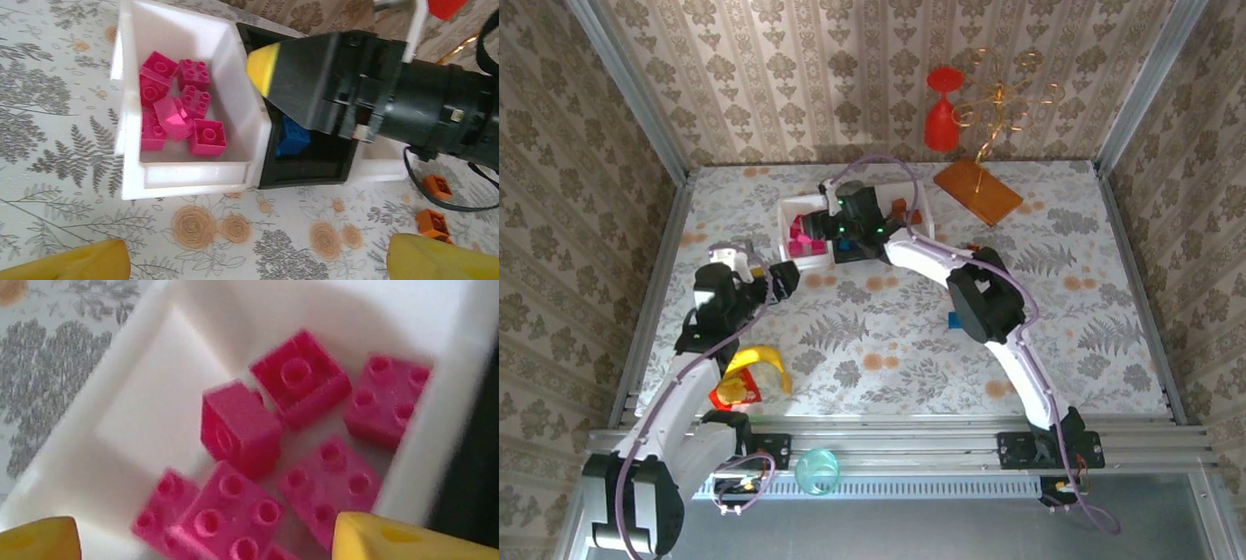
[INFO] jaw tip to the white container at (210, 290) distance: 5.1 inches
